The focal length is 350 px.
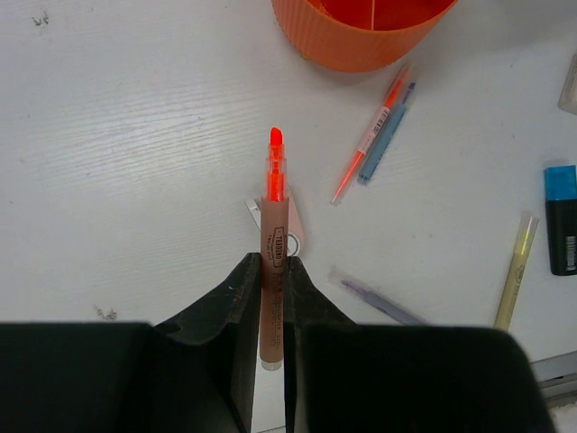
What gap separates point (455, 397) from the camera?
0.097 ft

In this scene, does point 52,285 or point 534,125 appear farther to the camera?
point 534,125

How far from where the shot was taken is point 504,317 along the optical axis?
1.102ft

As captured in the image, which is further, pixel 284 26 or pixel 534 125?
pixel 534 125

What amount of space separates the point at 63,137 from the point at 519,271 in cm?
44.5

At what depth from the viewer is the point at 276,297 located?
142mm

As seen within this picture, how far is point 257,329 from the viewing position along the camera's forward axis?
12.7 centimetres

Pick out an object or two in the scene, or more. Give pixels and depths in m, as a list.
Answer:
- round orange organiser (361, 41): 0.245 m
- orange pen (271, 212): 0.131 m

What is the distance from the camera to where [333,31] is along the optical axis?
0.24 m

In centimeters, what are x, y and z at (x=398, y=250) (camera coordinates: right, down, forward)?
(10.7, 2.7, 33.3)

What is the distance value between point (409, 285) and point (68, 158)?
33.5cm

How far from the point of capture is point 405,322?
1.081 ft

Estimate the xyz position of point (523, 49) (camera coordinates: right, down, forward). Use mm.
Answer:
(232, -168, 339)

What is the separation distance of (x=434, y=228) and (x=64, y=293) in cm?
34.7

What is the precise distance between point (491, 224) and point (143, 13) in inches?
15.02

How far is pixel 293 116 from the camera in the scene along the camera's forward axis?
327mm

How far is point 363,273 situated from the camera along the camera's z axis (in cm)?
33.1

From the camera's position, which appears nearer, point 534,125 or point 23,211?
point 23,211
